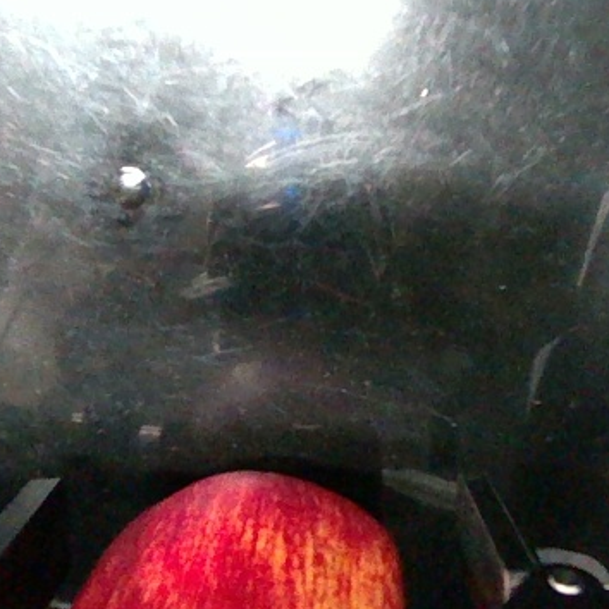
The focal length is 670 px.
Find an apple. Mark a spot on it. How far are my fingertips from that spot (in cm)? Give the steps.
Where the fingertips would meet: at (266, 491), depth ≈ 16.4 cm
Apple: at (252, 558), depth ≈ 11.9 cm
Forward = object depth − fingertip depth = 11.9 − 16.4 = -4.5 cm
Right of the fingertips ≈ 0.0 cm
Down from the fingertips ≈ -0.5 cm
Distance = √(forward² + right² + down²) = √((-4.5)² + 0.0² + (-0.5)²) = 4.5 cm
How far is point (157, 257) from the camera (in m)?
0.150
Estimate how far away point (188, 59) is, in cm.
13.9
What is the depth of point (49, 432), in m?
0.158
